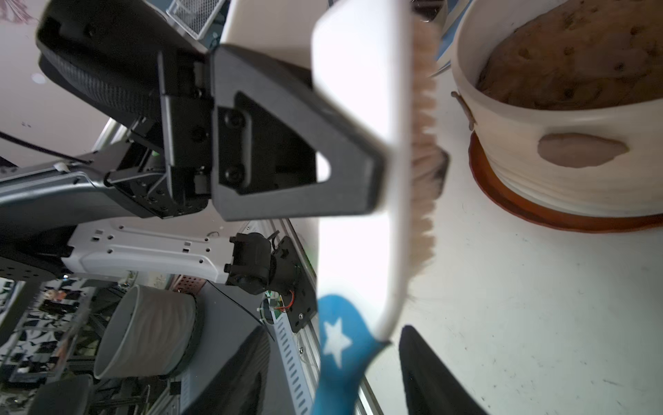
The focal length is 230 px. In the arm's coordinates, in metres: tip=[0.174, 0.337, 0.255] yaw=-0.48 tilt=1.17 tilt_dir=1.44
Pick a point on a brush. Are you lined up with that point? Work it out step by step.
Brush: pixel (361, 263)
Going straight down, the gripper lands at: (474, 358)
Error right in the image ≈ 0.032 m (measured in the arm's xy plane; from this camera angle, the point appears left of the landing spot)
Error up in the image ≈ 0.014 m
Image right, in the arm's axes = (cos(yaw), sin(yaw)) = (cos(-0.48), sin(-0.48)) = (0.887, -0.462)
Image up, in the arm's axes = (-sin(yaw), cos(yaw)) = (0.462, 0.887)
Move = error right · image right + error up · image up = 0.032 · (0.887, -0.462) + 0.014 · (0.462, 0.887) = (0.035, -0.002) m
Target = tip + move = (0.174, 0.337) + (0.035, -0.002) = (0.209, 0.335) m
Length of the move = √(0.035² + (-0.002)²) = 0.035 m
Lined up (within 0.02 m)? 0.035 ≥ 0.02, so no
